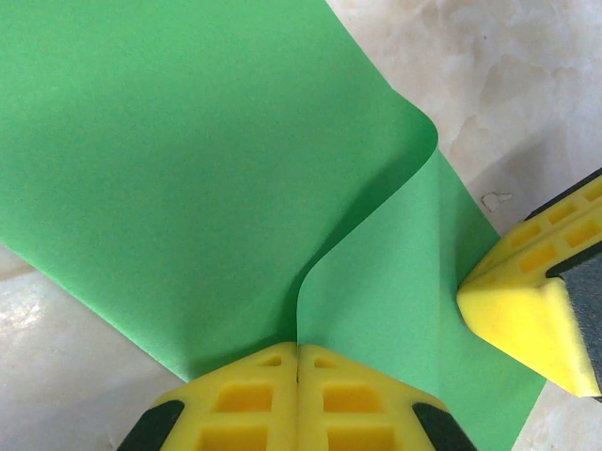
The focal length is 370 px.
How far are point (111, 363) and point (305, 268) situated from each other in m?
0.050

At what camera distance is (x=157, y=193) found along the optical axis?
83 mm

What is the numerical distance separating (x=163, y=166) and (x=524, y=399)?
0.147 meters

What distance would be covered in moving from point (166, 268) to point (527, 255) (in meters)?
0.096

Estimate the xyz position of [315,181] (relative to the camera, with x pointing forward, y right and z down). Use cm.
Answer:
(10.0, 0.6, -1.3)

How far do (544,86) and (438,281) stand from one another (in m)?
0.098

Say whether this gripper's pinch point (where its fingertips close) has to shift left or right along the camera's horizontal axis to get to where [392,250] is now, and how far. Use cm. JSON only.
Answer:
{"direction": "right", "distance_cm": 2.7}

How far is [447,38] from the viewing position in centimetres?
12.5

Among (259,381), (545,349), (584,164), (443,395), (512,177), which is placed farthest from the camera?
(584,164)

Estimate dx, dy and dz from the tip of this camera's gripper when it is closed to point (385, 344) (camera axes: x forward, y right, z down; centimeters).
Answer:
(0.9, 2.4, -0.2)

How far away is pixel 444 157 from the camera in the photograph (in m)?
0.122

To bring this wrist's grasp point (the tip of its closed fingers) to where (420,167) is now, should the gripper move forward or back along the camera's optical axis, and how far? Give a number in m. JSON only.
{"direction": "forward", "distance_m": 0.022}

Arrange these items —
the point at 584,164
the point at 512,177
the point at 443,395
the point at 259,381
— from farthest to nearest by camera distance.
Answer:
the point at 584,164
the point at 512,177
the point at 443,395
the point at 259,381

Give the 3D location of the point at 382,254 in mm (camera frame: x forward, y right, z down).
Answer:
(103, 24, 7)

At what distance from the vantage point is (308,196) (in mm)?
99

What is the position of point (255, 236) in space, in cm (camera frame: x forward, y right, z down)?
(9.2, -1.0, 0.2)

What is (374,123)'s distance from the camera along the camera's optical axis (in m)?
0.110

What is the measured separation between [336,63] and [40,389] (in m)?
0.106

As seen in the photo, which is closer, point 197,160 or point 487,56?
point 197,160

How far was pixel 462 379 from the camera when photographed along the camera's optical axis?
0.121 meters

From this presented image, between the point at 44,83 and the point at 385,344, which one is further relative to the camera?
the point at 385,344

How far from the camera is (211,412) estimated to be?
6.1 centimetres

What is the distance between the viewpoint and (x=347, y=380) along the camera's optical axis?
7.2cm

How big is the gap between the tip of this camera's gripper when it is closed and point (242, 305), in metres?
0.021

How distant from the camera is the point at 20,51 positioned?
0.073 meters

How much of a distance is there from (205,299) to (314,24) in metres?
0.080

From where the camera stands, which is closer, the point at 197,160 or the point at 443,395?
the point at 197,160
